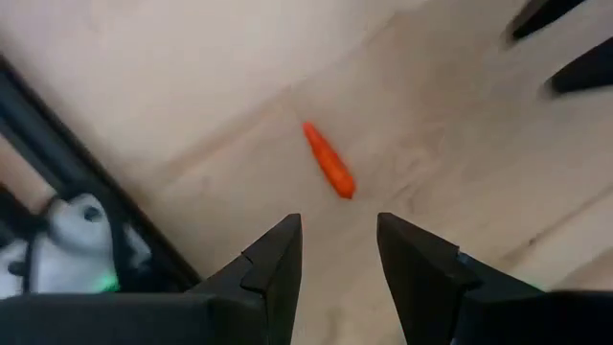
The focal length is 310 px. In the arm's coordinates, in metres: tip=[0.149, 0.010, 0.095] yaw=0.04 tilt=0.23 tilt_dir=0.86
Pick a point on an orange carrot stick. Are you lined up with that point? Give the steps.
Orange carrot stick: at (330, 163)
Where the gripper would land: (300, 175)
Offset right in the picture ≈ 0.018 m
Offset up in the picture ≈ 0.010 m
Picture right, in the arm's axes = (cos(yaw), sin(yaw)) = (cos(0.04), sin(0.04)) = (0.999, 0.040)
Picture up, in the arm's axes = (-sin(yaw), cos(yaw)) = (-0.040, 0.999)
Move = offset right × picture right + offset up × picture up = 0.018 × (0.999, 0.040) + 0.010 × (-0.040, 0.999) = (0.018, 0.011) m
Goal = tip + move = (0.149, 0.010) + (0.018, 0.011) = (0.167, 0.021) m
Distance to move = √(0.018² + 0.011²) = 0.021 m
Lined up (within 0.02 m)? 0.021 ≥ 0.02, so no
